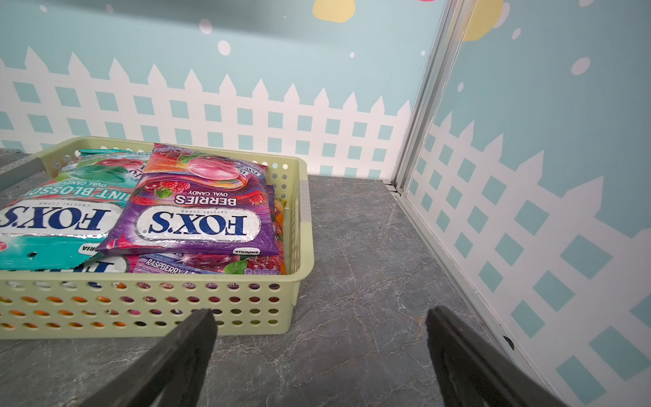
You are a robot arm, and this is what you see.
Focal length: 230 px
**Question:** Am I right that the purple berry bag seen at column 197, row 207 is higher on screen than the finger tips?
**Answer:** yes

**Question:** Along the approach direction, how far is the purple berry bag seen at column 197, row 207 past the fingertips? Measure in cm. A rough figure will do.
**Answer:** 13

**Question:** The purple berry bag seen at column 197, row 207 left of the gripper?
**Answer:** yes

